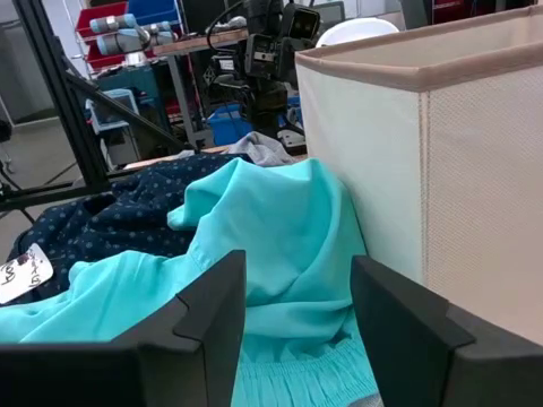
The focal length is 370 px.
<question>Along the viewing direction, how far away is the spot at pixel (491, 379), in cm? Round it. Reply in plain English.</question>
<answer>About 5 centimetres.</answer>
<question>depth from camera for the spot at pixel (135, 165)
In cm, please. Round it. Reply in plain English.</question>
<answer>The depth is 86 centimetres.</answer>
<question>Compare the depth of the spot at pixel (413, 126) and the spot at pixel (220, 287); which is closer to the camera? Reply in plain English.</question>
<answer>The spot at pixel (220, 287).</answer>
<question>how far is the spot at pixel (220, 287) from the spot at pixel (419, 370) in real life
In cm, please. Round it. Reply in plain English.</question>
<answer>Best guess: 4 centimetres.</answer>
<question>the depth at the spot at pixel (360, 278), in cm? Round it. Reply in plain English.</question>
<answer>Estimated at 10 centimetres.</answer>
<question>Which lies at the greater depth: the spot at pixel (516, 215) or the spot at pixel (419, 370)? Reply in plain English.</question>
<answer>The spot at pixel (516, 215) is further away.</answer>
